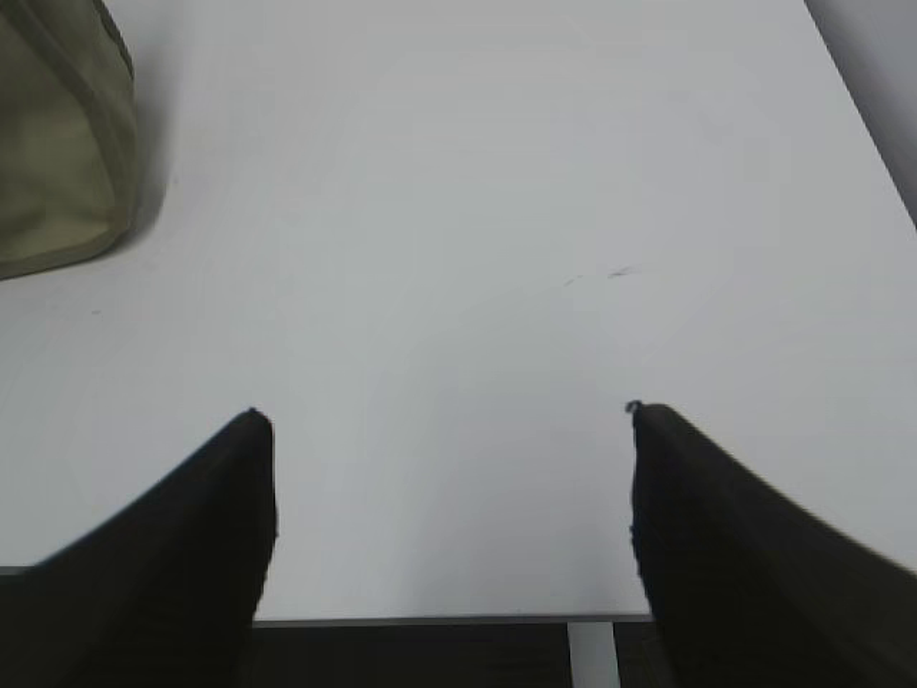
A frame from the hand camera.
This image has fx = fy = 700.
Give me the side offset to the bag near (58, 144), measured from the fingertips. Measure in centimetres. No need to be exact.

21 left

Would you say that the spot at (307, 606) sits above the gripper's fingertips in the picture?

no

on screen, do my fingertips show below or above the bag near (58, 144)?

below

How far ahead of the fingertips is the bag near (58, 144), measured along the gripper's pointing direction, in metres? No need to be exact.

0.29

